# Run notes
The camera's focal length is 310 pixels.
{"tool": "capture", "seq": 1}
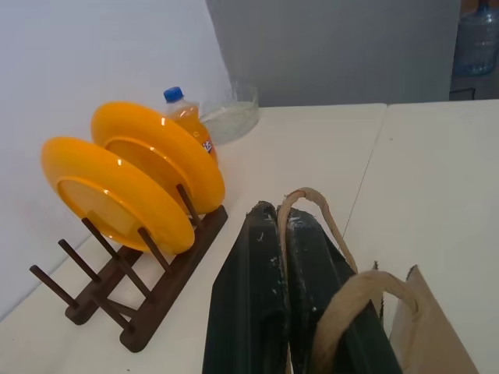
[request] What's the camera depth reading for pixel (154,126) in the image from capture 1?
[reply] I'd estimate 321 millimetres.
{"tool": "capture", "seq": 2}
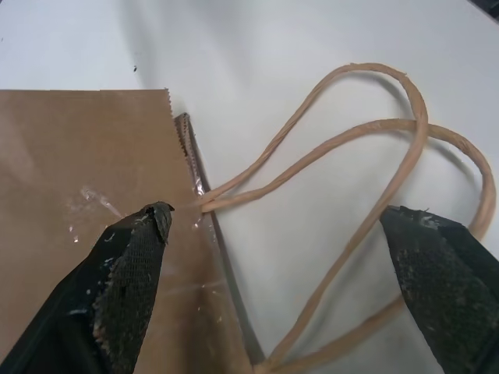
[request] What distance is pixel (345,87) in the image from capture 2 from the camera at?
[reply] It's about 122 millimetres away.
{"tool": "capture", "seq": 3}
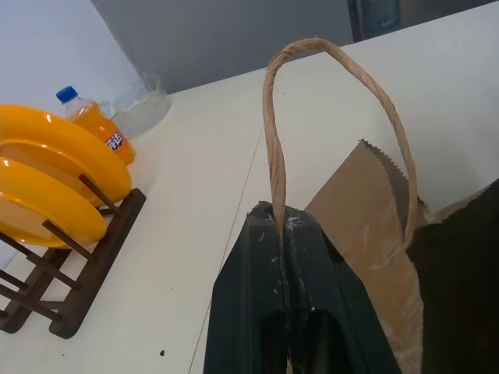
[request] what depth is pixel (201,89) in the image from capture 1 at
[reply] I'd estimate 704 millimetres.
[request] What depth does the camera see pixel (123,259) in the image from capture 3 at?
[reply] Roughly 389 millimetres.
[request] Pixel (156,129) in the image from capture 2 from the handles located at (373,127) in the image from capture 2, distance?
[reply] They're about 97 millimetres apart.
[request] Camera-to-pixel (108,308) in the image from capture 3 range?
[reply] 343 millimetres or so.
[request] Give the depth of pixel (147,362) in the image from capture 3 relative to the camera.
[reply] That's 278 millimetres.
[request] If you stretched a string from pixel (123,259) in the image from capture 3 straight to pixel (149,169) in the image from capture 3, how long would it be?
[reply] 177 millimetres
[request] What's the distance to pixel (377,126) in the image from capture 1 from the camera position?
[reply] I'd estimate 510 millimetres.
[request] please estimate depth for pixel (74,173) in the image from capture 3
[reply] Looks like 373 millimetres.
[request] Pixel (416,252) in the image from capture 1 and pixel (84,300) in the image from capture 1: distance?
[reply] Approximately 385 millimetres.
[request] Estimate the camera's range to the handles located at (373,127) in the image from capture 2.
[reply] It's roughly 112 millimetres from the lens.
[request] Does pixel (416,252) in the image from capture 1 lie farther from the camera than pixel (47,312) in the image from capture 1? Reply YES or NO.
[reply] NO
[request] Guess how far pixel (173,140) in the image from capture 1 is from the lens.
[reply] Close to 327 millimetres.
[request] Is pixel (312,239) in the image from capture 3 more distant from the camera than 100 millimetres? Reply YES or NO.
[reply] NO
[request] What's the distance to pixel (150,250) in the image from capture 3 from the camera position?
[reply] That's 381 millimetres.
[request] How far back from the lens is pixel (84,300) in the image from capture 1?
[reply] Its depth is about 372 millimetres.
